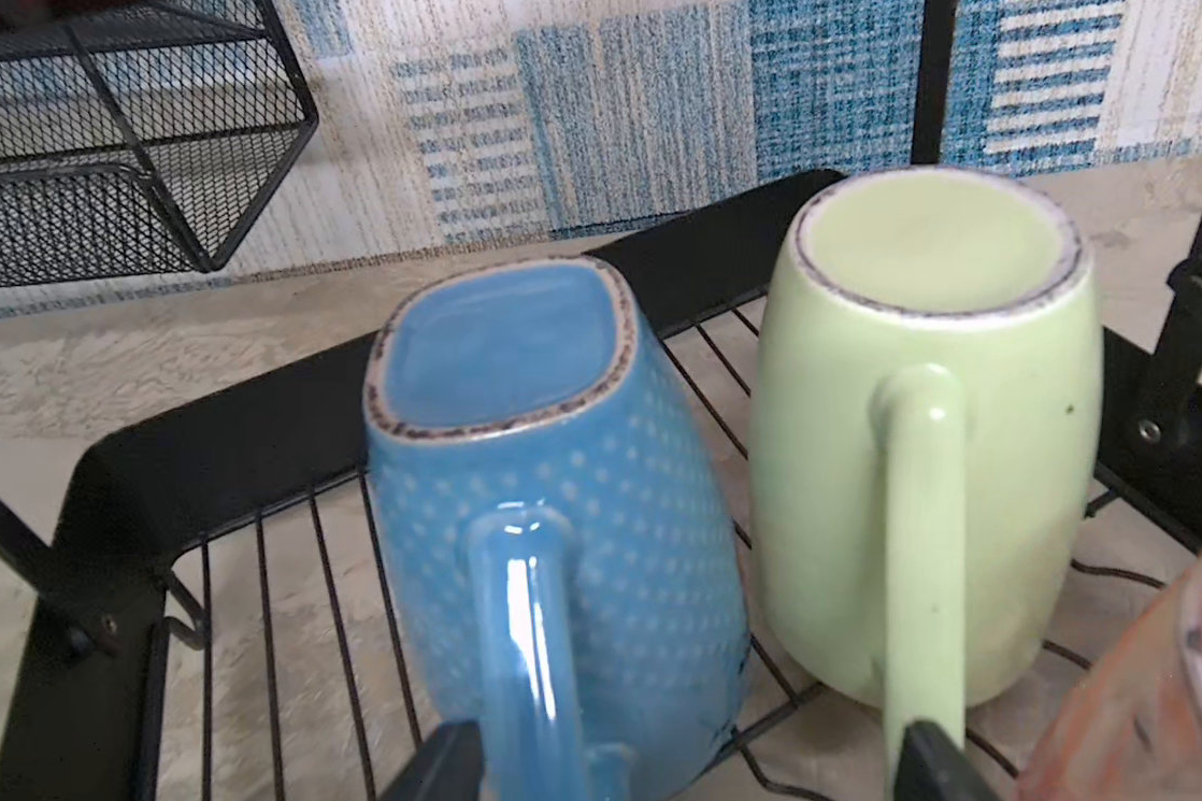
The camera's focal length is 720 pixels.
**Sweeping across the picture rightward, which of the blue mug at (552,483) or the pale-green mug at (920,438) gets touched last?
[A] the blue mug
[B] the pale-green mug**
B

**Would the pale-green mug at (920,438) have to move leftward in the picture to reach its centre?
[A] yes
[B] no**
A

